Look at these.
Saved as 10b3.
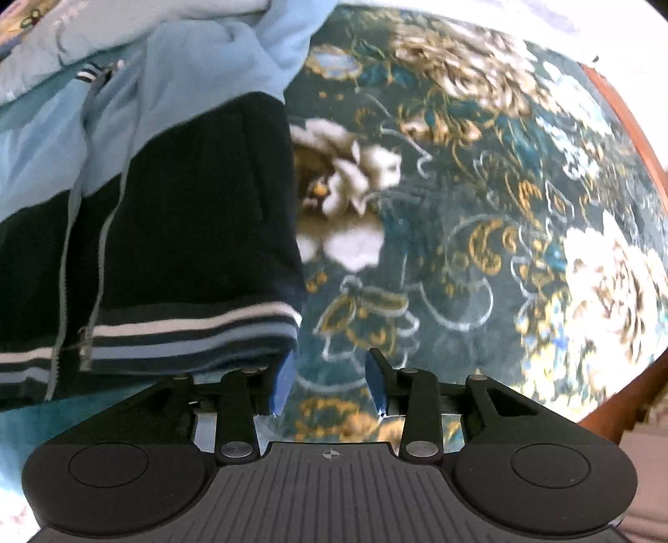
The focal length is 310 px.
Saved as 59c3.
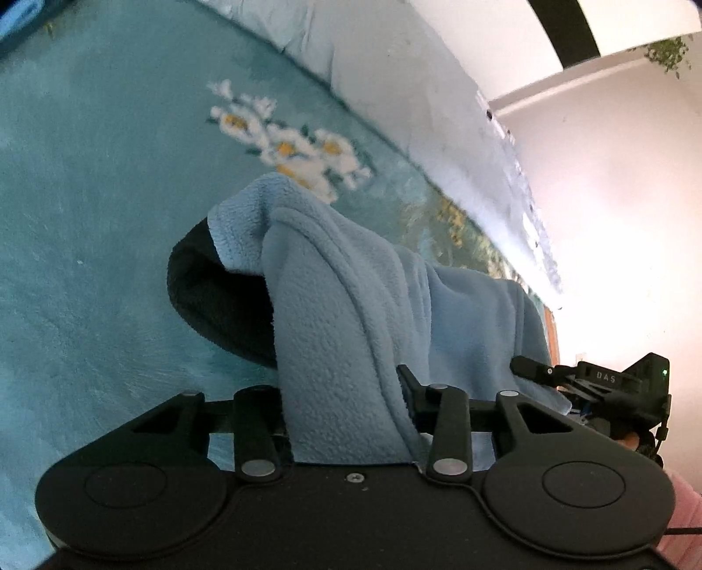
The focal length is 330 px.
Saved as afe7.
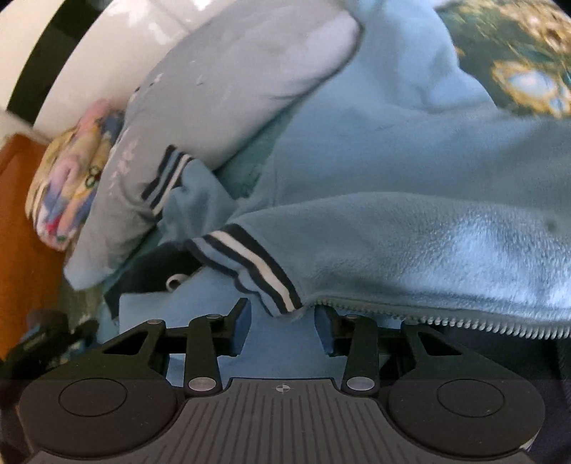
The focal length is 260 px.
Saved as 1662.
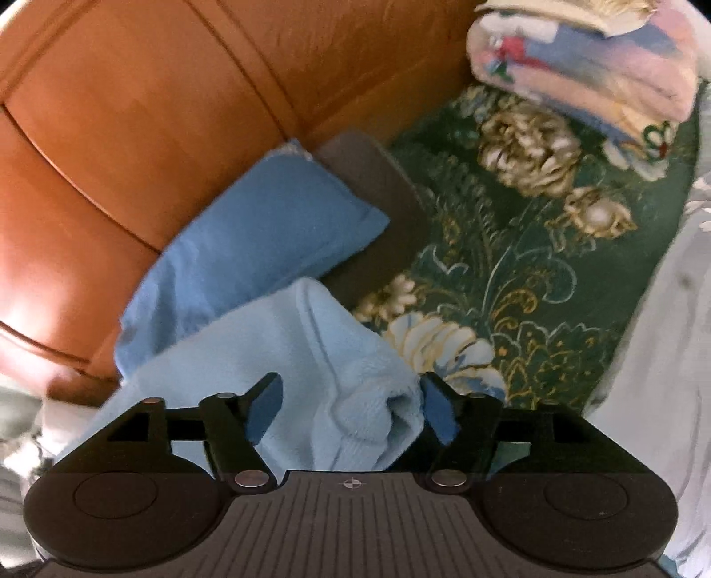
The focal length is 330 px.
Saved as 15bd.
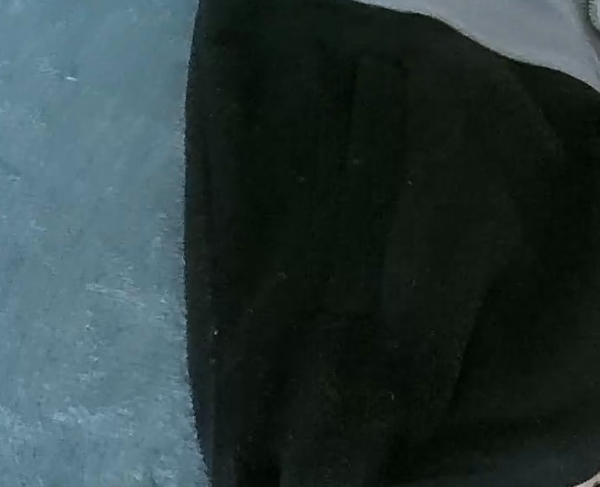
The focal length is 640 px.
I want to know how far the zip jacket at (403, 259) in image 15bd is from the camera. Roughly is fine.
Roughly 21cm from the viewpoint.
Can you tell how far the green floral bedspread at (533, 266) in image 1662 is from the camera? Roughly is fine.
The camera is 34cm from the green floral bedspread at (533, 266) in image 1662.
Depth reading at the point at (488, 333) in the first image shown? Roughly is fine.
It's roughly 24cm from the lens.
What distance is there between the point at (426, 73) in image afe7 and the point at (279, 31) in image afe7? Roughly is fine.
It comes to 24cm.
